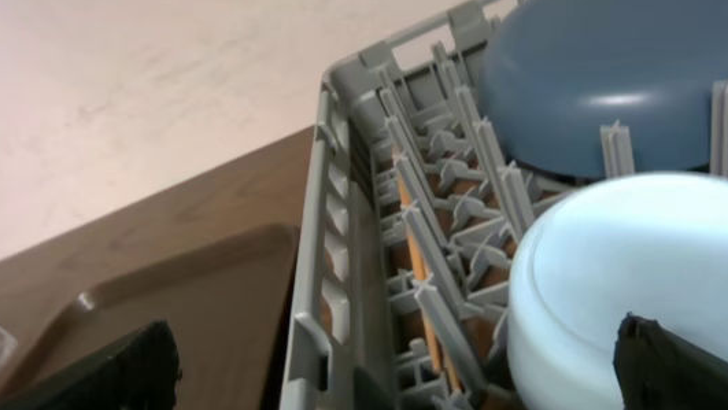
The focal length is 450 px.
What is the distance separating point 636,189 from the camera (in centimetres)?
16.6

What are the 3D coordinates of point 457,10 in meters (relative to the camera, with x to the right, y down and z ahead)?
(0.091, -0.189, 0.422)

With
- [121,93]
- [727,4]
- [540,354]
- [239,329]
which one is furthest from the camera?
[121,93]

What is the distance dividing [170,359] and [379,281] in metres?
0.203

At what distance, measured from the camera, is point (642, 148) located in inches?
8.87

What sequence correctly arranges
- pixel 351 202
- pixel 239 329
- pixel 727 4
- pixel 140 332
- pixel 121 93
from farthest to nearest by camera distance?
pixel 121 93
pixel 239 329
pixel 351 202
pixel 727 4
pixel 140 332

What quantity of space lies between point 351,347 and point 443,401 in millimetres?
58

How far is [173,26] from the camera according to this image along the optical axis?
20.72 inches

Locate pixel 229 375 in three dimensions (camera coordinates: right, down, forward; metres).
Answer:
(-0.096, 0.122, 0.325)

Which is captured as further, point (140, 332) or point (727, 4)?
point (727, 4)

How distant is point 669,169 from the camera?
0.227 m

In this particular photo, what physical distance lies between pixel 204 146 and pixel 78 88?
16.4 cm

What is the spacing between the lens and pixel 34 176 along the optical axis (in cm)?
65.9

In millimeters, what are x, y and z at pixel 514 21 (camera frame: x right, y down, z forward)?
(108, -131, 309)

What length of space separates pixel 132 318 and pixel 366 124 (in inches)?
11.79

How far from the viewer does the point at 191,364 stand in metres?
0.353

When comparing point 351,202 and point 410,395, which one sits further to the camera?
point 351,202

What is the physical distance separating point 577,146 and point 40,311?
1.997 feet

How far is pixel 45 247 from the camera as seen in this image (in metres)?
0.715

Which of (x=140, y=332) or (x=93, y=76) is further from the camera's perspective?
(x=93, y=76)

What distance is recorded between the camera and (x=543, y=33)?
0.915 feet

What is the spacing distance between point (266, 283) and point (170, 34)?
337mm

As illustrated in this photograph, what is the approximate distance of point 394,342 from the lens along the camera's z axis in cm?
26.4
